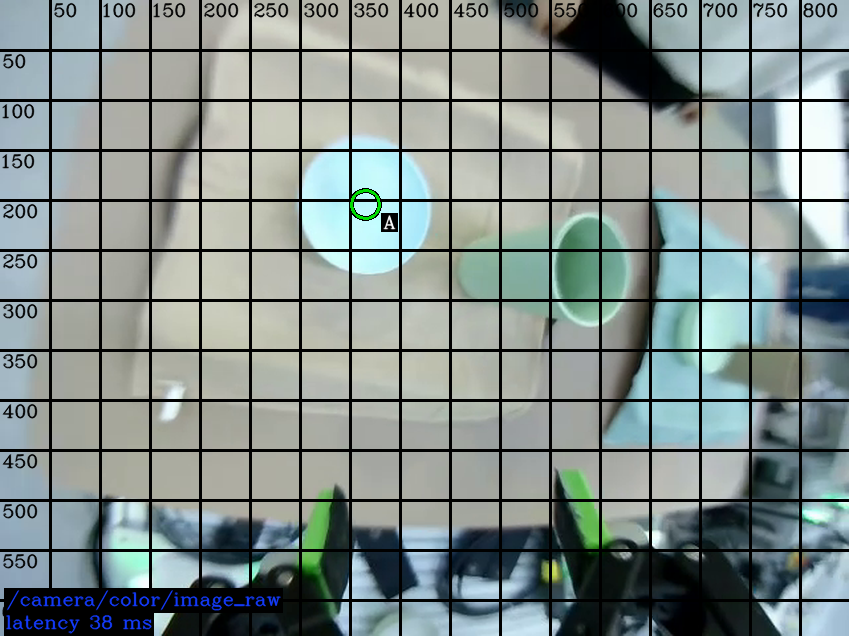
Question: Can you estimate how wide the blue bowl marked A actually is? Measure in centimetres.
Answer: roughly 12 cm

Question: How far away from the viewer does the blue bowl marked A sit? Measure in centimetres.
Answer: roughly 41 cm

